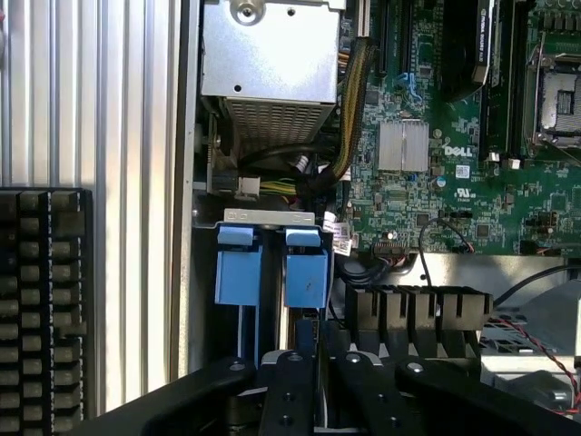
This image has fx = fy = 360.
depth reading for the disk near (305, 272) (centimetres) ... 17.9
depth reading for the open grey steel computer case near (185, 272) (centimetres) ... 16.0
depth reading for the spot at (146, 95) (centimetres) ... 32.7
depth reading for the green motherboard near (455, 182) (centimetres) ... 32.6
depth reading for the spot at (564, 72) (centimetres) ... 32.8
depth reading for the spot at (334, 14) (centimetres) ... 16.5
